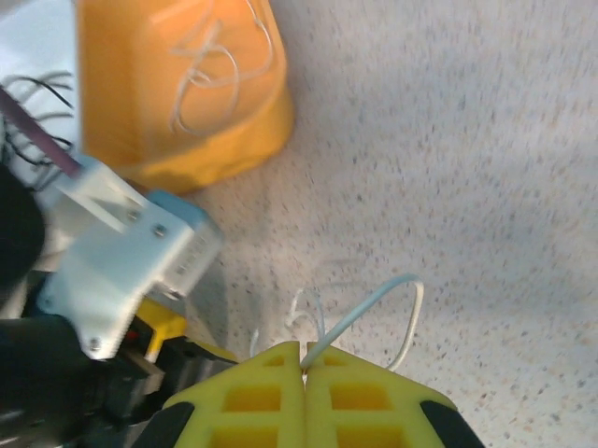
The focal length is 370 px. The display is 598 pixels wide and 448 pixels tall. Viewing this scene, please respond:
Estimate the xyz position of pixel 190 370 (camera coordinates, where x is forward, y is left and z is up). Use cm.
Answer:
(17.3, 5.2, -6.8)

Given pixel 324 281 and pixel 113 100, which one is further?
pixel 113 100

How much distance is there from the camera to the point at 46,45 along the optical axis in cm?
37.6

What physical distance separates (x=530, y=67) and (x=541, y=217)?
0.116m

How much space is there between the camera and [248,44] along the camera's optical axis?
1.112 ft

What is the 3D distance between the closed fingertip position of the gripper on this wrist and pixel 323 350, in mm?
12

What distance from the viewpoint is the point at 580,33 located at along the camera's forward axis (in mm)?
260

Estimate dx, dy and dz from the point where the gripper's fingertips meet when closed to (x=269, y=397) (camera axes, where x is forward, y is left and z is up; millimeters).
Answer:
(-22, 7, 2)

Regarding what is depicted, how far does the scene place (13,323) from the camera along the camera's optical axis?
14.3cm

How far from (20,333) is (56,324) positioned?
1.4 cm

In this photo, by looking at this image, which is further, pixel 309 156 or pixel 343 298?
pixel 309 156

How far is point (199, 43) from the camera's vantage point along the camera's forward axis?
0.357 metres

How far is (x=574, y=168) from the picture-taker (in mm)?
231

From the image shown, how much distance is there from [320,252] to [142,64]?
274 mm

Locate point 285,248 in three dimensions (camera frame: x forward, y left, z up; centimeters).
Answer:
(26.6, 1.1, -1.5)

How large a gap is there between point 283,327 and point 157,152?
0.193 meters

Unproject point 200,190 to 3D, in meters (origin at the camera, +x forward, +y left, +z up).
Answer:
(0.304, 0.083, 0.031)

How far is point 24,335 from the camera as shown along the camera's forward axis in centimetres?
14.0

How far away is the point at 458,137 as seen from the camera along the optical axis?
0.849 feet

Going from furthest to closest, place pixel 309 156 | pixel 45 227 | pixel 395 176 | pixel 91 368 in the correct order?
pixel 309 156, pixel 395 176, pixel 91 368, pixel 45 227

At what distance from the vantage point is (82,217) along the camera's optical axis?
172 mm

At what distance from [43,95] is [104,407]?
376mm

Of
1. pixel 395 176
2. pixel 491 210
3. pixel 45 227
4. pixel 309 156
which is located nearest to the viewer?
pixel 45 227

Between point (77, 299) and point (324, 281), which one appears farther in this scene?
point (324, 281)

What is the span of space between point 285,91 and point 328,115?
0.190 ft

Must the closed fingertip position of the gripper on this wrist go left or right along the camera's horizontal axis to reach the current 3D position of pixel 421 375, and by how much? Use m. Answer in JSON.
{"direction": "right", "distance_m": 0.071}

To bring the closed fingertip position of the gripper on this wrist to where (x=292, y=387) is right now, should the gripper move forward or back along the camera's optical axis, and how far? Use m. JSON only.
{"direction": "back", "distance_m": 0.025}
